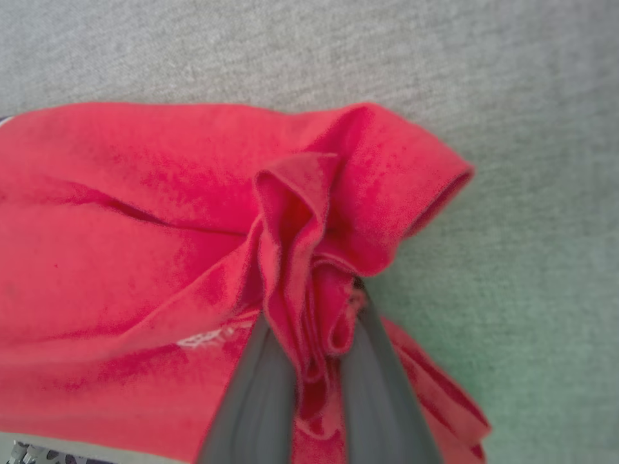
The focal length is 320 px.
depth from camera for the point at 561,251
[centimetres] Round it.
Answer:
Roughly 8 centimetres.
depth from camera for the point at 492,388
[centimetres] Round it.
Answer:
Roughly 9 centimetres.
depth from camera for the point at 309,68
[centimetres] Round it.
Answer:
Roughly 9 centimetres.
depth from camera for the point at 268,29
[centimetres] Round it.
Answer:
Roughly 9 centimetres.
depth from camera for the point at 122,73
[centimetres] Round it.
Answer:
Roughly 10 centimetres.
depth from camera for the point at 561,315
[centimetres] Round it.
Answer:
Roughly 8 centimetres.
